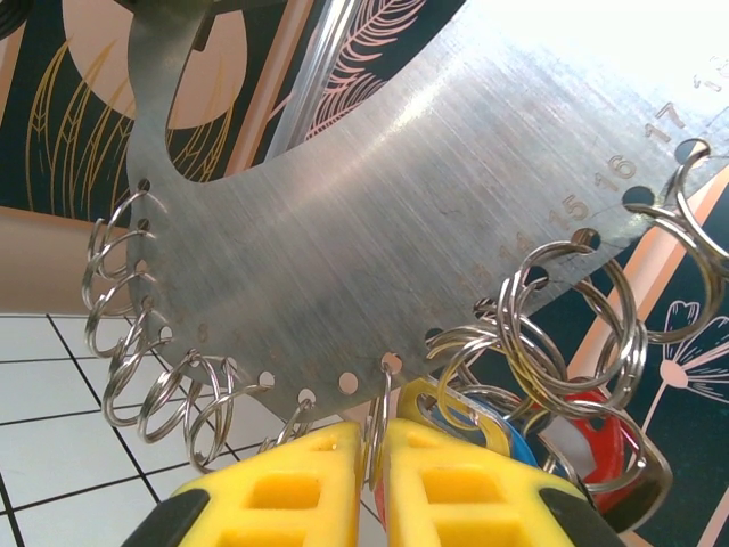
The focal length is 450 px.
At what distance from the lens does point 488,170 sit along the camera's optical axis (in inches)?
3.10

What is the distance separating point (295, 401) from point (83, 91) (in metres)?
0.66

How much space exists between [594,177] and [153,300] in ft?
0.32

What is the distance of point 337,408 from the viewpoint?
0.10 m

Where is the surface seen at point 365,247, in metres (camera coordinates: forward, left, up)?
(0.087, 0.000, 0.006)

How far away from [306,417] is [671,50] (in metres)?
0.09

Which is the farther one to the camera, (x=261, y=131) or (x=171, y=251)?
(x=261, y=131)

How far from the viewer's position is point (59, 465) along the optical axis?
1.273ft

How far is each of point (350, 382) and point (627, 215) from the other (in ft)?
0.19

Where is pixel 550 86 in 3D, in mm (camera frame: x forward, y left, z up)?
(74, -31, 32)

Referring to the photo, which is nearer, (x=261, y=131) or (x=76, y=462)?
(x=76, y=462)

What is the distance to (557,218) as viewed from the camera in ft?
0.25

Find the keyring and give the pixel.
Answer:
(377, 431)

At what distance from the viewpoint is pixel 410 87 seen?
0.268 feet

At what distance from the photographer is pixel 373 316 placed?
0.289 ft

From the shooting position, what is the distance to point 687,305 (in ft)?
1.51

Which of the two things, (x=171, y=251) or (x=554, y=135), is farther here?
(x=171, y=251)

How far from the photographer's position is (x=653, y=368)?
0.47m
